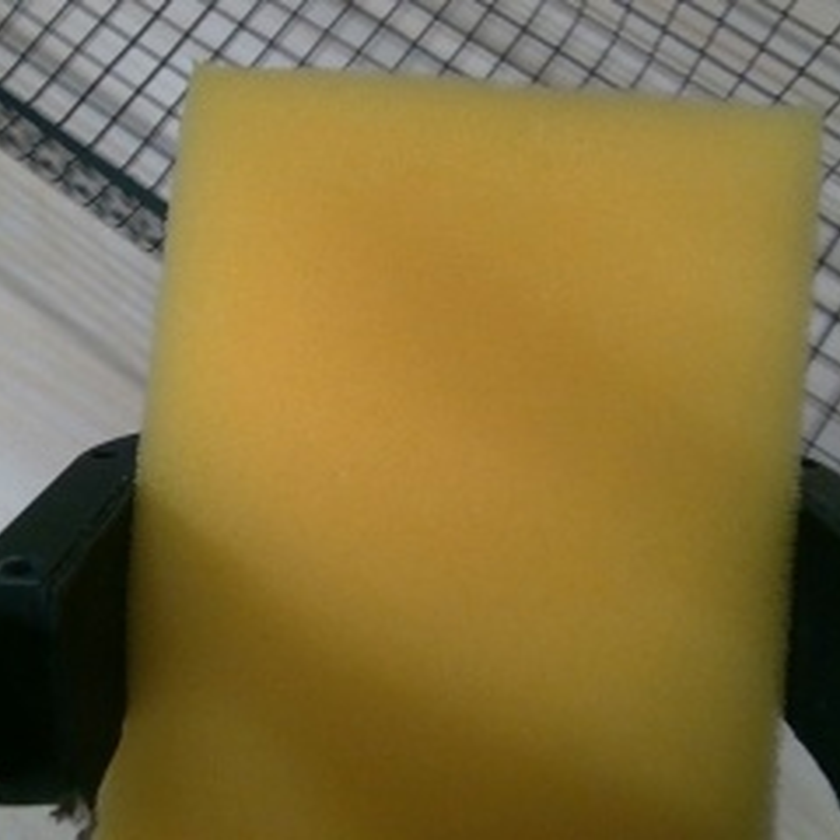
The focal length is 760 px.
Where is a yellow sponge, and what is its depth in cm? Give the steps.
Pixel: (470, 470)
Endpoints: (146, 449), (792, 496)
Span in pixels = √((792 − 146)² + (496 − 449)²) = 648 px
True span ≈ 6.6 cm
Distance from the camera = focal length × true span ÷ span in pixels = 760 × 6.6 ÷ 648 = 7.7 cm
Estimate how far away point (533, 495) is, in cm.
7.6
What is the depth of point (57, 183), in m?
0.24
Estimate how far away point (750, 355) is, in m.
0.07
